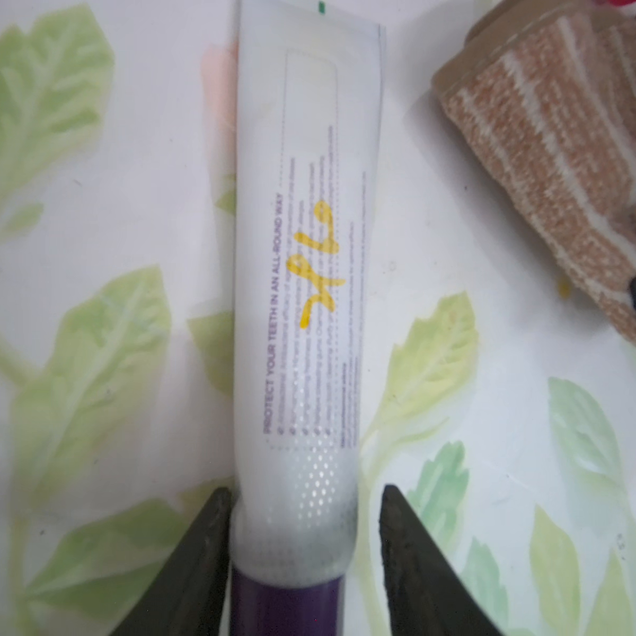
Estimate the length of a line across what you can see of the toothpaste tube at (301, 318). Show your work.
True size ≈ 3.2 cm
Edge pixels: (236, 317), (362, 320)
Size in pixels = √((362 − 236)² + (320 − 317)²) = 126 px
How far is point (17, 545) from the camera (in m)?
0.082
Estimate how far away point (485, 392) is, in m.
0.124
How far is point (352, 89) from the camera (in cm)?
10.9
